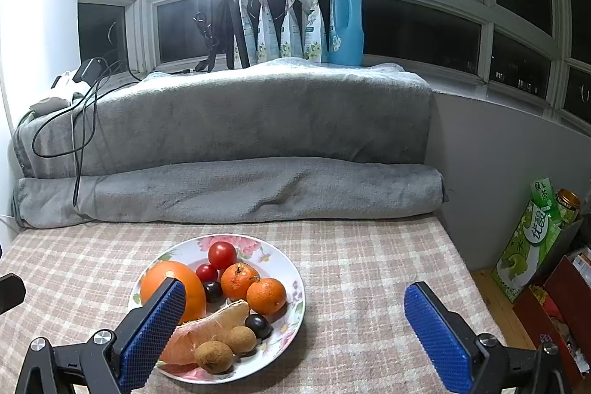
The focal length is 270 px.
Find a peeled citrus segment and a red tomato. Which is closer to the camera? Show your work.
Peeled citrus segment: at (214, 324), depth ≈ 20.3 cm
Red tomato: at (222, 255), depth ≈ 26.9 cm
Comparison: 20.3 < 26.9
Closer to the camera: peeled citrus segment
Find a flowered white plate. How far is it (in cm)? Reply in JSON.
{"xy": [291, 274], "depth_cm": 25.9}
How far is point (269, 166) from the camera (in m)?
0.366
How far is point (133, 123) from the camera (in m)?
0.339
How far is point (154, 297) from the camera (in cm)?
8.7
